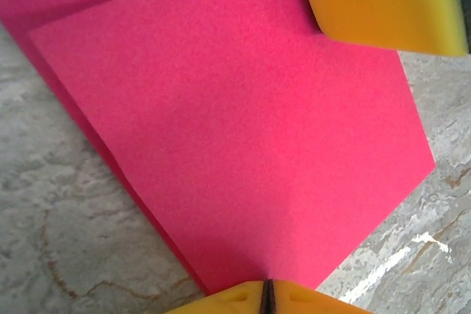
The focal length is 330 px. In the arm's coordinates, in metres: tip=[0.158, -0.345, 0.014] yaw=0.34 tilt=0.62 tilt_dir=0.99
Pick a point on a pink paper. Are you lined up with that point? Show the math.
Pink paper: at (269, 140)
Going straight down, the gripper lands at: (263, 294)
Error right in the image ≈ 0.000 m
Error up in the image ≈ 0.045 m
Image right, in the arm's axes = (cos(yaw), sin(yaw)) = (cos(0.34), sin(0.34)) = (0.943, 0.333)
Image up, in the arm's axes = (-sin(yaw), cos(yaw)) = (-0.333, 0.943)
Move = error right * image right + error up * image up = 0.000 * (0.943, 0.333) + 0.045 * (-0.333, 0.943) = (-0.015, 0.042) m
Goal = tip + move = (0.158, -0.345) + (-0.015, 0.042) = (0.143, -0.303) m
Distance to move = sqrt((-0.015)^2 + 0.042^2) = 0.045 m
Lined up (within 0.02 m)? 0.045 >= 0.02, so no
